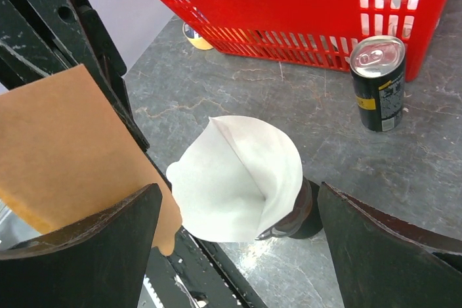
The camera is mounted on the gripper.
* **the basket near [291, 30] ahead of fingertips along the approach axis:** 0.31 metres
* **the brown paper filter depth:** 0.09 metres
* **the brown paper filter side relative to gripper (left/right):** left
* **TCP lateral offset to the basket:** 0.07 metres to the right
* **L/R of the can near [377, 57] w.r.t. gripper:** right
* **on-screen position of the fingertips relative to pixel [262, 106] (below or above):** below
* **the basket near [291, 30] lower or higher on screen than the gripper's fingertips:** higher
